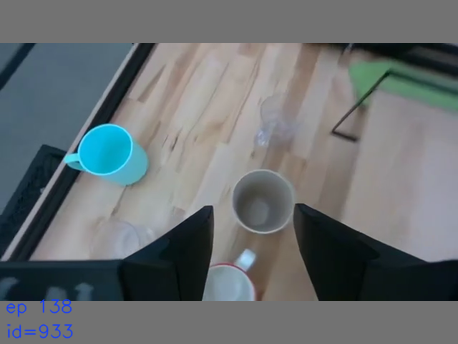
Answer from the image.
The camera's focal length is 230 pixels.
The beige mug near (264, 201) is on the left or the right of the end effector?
right
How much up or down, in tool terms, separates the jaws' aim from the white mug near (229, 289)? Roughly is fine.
down by 7 inches
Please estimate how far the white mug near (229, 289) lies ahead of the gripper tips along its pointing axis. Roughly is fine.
about 5 inches
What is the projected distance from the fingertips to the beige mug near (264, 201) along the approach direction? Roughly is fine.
about 11 inches
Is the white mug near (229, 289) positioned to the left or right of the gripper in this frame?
left
